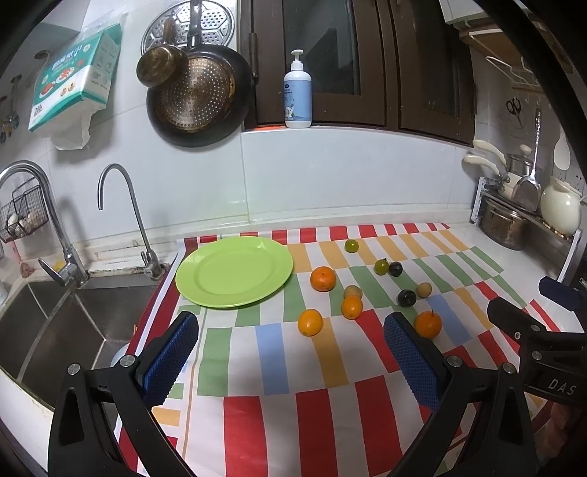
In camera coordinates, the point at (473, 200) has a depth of 570 mm.
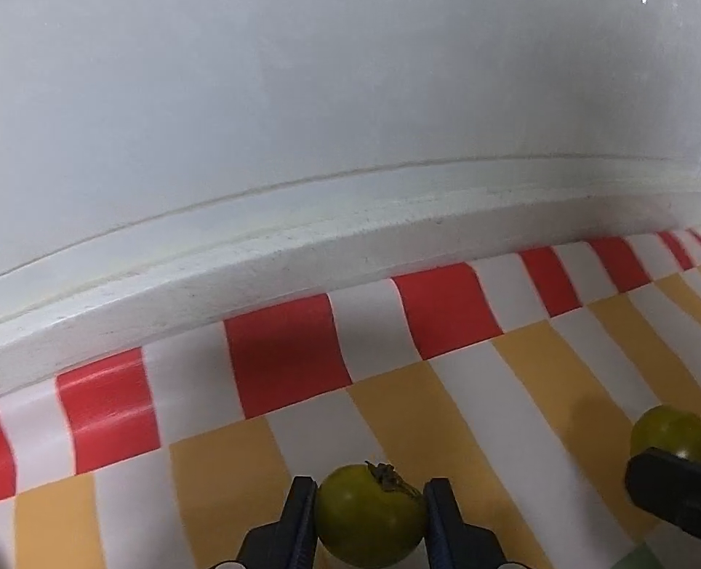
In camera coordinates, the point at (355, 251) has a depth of 181 mm.
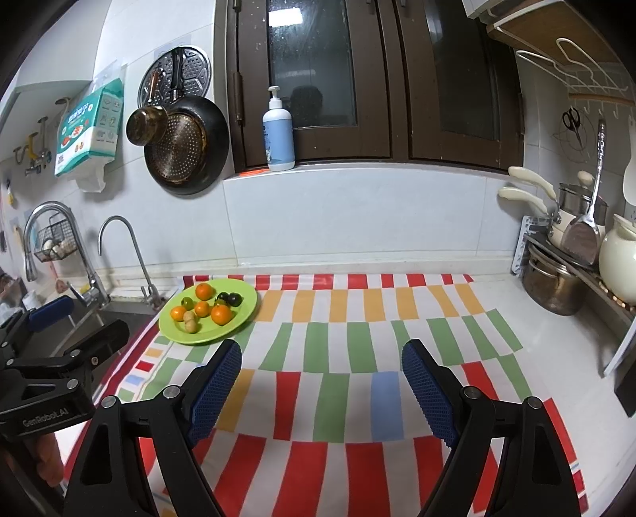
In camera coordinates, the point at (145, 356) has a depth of 350 mm.
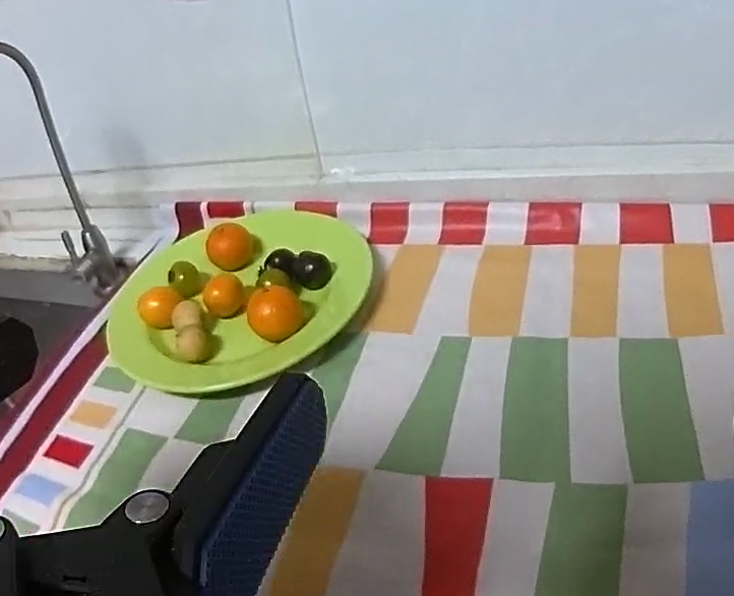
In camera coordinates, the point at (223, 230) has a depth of 515 mm.
